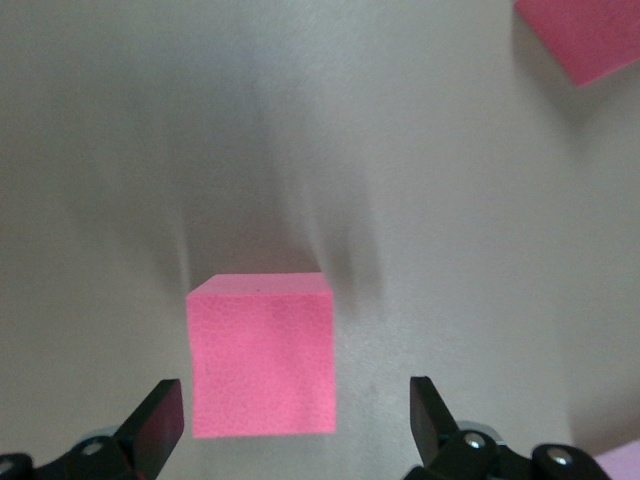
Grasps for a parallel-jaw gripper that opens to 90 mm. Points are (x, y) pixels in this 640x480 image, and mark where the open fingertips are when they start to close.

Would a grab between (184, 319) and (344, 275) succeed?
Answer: Yes

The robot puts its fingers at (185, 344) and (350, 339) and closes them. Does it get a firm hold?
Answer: Yes

